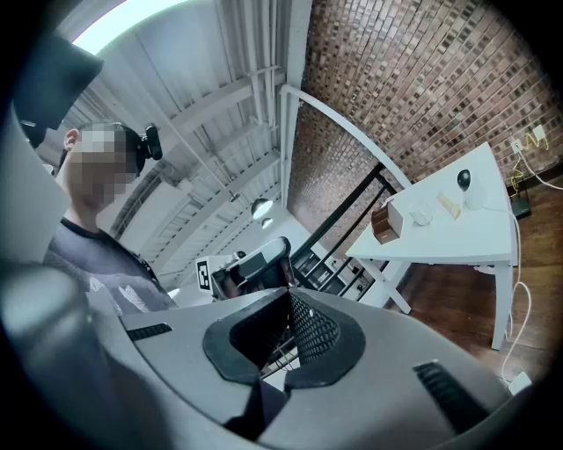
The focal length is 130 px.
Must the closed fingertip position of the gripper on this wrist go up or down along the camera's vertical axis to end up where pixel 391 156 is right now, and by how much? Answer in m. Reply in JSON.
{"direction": "up", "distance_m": 0.802}

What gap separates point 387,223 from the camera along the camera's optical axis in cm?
49.1

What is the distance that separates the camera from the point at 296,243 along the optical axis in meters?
5.33

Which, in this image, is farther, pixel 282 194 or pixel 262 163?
pixel 282 194

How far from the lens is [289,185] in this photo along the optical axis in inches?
159.31

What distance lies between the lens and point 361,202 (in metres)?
2.10

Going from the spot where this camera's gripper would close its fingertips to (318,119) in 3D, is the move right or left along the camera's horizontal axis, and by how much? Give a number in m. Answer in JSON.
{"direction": "right", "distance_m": 0.452}

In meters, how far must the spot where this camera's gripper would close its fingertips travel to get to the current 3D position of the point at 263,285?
0.11

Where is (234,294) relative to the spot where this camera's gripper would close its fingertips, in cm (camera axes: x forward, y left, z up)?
(8.1, 7.6, -6.0)

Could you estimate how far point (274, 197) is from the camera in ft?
16.66

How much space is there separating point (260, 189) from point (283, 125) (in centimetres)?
245.4

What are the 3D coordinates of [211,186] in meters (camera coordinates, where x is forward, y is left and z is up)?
(2.500, 1.571, 0.770)

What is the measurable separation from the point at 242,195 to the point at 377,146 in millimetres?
3347

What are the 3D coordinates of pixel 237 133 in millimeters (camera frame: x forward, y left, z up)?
(1842, 811, 1476)

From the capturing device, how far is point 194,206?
250.6 cm

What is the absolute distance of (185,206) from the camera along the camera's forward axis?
1.85 m

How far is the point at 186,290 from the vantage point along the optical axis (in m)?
3.96

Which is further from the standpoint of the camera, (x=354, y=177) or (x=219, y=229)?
(x=219, y=229)

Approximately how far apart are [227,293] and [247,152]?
114.88 inches

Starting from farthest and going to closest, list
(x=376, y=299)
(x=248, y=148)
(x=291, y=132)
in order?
(x=248, y=148)
(x=291, y=132)
(x=376, y=299)

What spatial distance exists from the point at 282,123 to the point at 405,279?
8.855 ft

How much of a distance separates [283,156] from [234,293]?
3.03 metres

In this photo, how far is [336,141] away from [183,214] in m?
3.14

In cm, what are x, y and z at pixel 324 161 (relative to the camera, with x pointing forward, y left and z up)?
(212.7, -64.5, 108.0)

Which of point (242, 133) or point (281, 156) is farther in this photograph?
point (281, 156)

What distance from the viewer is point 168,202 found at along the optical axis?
149.1 cm

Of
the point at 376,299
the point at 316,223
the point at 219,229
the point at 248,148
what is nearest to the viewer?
the point at 376,299
